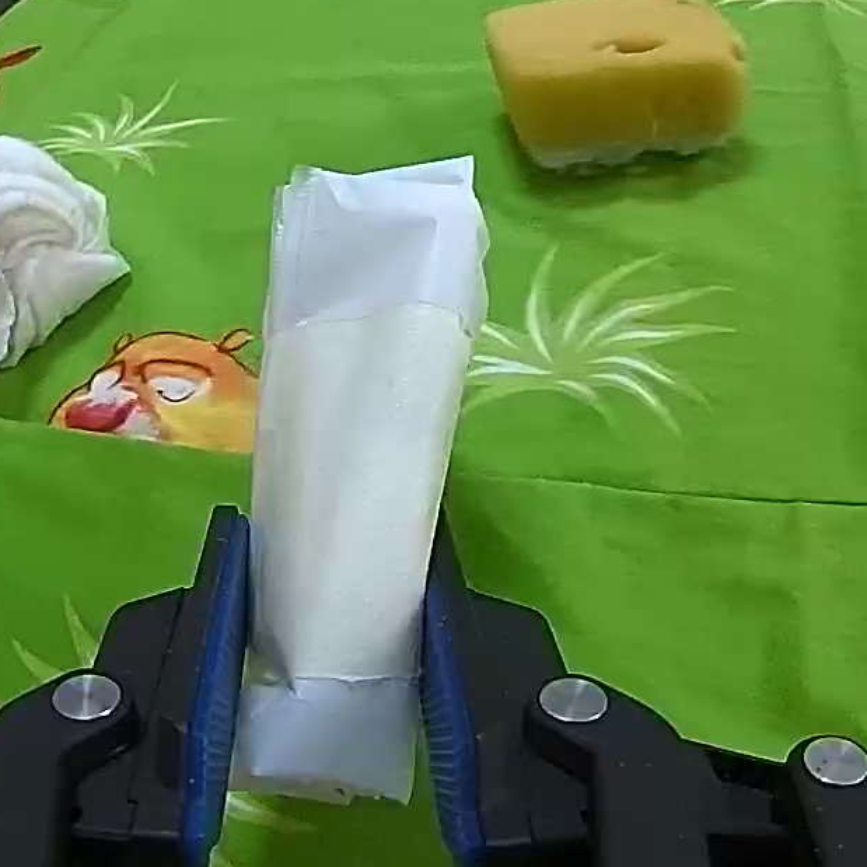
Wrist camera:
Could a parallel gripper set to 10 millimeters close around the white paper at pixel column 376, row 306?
No.
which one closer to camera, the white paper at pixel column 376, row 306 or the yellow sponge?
The white paper.
